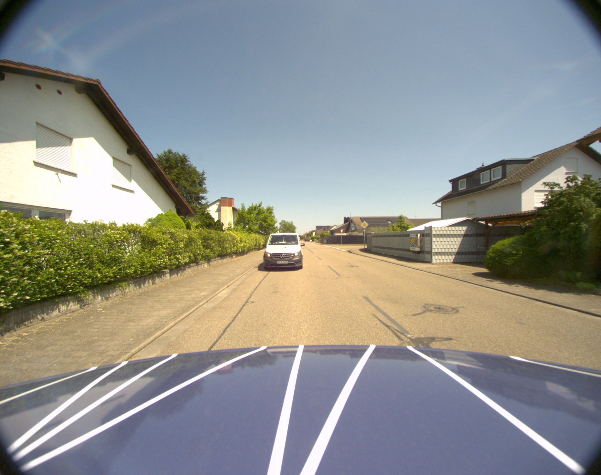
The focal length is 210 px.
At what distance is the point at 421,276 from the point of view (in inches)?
357

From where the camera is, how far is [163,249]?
693cm

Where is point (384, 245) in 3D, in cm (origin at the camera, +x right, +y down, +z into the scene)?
(713, 52, 1813)

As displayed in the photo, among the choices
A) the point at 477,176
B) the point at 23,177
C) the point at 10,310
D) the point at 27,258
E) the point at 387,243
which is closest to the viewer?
the point at 10,310

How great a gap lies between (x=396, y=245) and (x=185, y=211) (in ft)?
52.1

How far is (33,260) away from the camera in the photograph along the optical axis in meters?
3.47

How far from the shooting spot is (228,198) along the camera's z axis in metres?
39.3

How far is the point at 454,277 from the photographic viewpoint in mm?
8536

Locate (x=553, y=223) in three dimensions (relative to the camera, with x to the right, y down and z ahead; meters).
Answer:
(7.79, -0.50, 6.52)

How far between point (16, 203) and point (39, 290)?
542cm

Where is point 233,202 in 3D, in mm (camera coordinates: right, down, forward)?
(-12928, -6995, 39956)

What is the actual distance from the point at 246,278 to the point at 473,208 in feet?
76.9

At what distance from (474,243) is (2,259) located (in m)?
16.5

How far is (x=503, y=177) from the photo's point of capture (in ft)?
60.5

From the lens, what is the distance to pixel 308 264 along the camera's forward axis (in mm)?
12826

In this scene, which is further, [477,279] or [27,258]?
[477,279]

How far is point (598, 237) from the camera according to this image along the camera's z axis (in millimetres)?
5443

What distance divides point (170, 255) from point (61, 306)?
400 cm

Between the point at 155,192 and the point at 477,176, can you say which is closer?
the point at 155,192

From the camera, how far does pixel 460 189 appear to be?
2337 centimetres

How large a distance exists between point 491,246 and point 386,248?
6.92 m

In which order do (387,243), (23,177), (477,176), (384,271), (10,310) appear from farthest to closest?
(477,176), (387,243), (384,271), (23,177), (10,310)

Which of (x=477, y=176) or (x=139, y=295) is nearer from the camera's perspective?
(x=139, y=295)
